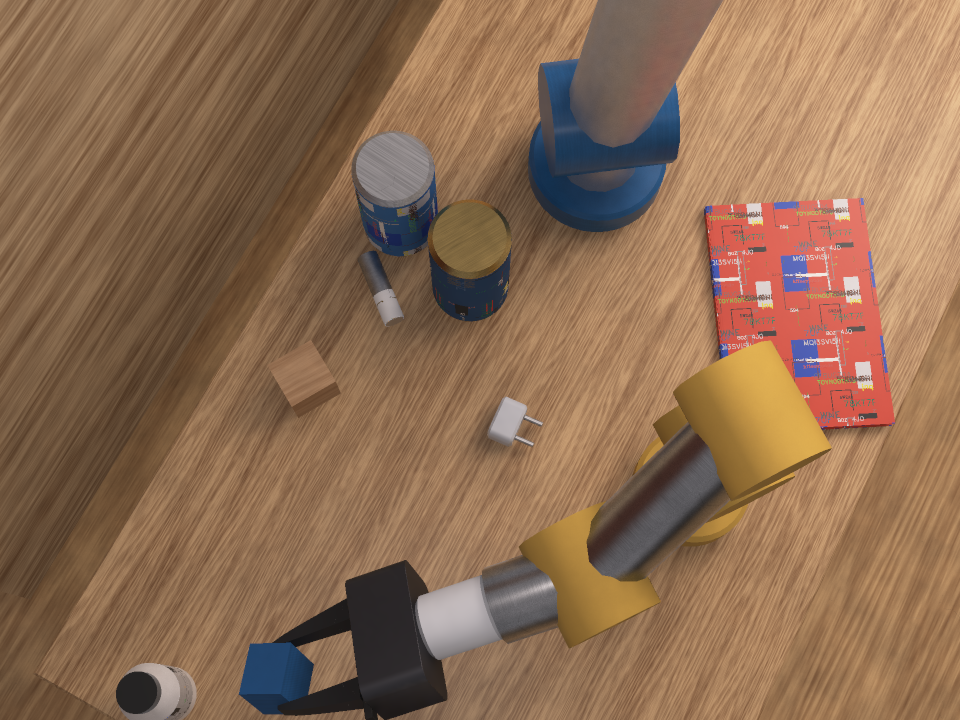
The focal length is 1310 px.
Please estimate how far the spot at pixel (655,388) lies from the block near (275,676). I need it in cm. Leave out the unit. 40.3
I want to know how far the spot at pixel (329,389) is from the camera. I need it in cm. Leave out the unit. 108.6
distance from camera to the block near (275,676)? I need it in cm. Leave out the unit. 92.6
